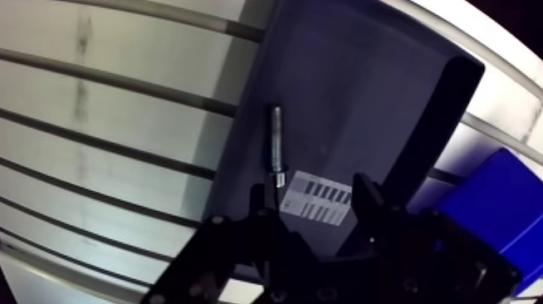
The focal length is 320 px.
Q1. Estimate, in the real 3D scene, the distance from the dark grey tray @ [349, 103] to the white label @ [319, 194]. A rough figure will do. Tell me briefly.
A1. Around 7 cm.

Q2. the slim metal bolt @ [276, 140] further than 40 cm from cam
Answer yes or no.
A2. No.

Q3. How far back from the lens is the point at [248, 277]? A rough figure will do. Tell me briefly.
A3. Close to 27 cm.

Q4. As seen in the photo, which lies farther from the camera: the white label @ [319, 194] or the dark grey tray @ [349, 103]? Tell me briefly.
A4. Probably the white label.

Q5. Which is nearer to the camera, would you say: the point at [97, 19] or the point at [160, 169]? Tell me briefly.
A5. The point at [97, 19], I think.

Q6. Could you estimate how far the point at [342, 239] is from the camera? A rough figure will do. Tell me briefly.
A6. Roughly 24 cm from the viewpoint.

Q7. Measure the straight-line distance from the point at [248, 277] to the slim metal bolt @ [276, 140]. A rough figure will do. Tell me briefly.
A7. About 15 cm.

